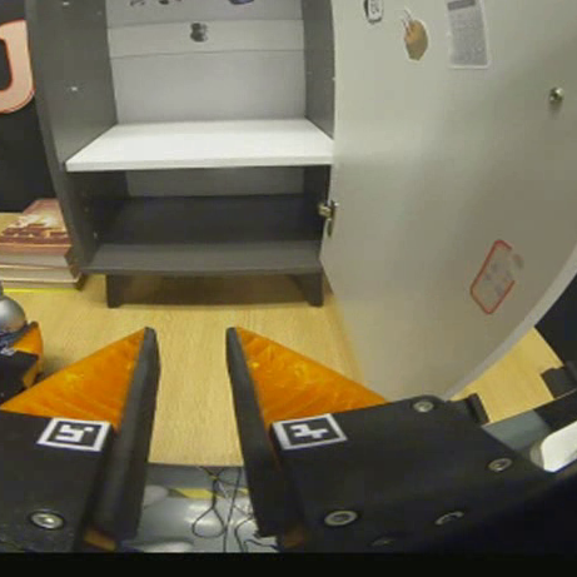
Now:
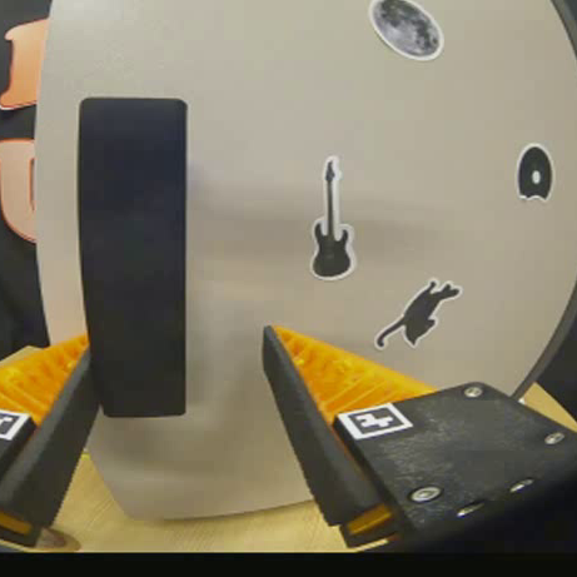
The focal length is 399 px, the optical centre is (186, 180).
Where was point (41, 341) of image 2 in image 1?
[7, 202]
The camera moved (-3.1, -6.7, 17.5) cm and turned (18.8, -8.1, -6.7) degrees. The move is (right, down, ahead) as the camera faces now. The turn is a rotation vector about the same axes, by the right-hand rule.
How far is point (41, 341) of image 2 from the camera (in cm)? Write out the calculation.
In image 1: (7, 202)
Lens distortion: too large to triangulate
Depth by eye ≈ 76.6 cm
